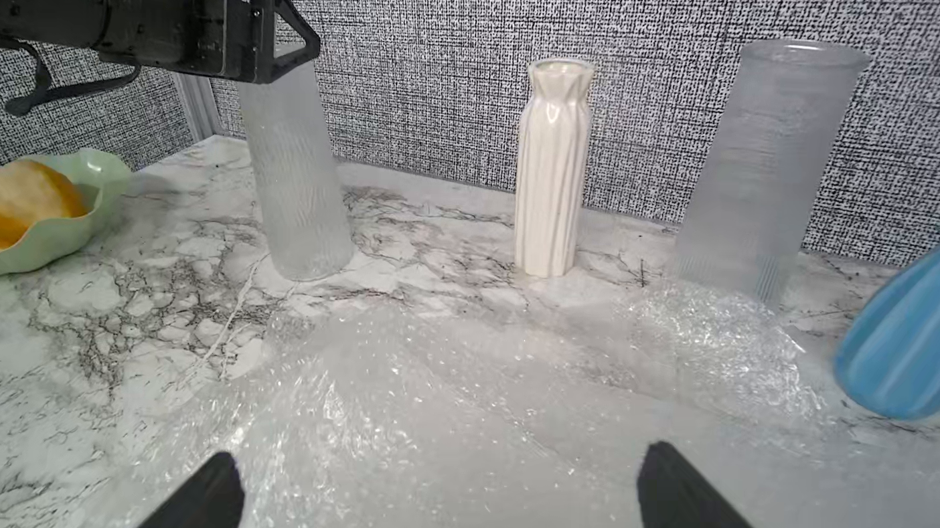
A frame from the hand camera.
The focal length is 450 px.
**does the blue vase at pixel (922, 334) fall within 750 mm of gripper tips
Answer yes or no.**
Yes

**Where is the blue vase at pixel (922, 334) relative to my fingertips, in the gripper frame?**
301 mm to the right; 89 mm down; 157 mm forward

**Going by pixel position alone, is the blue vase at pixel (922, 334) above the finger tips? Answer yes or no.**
Yes

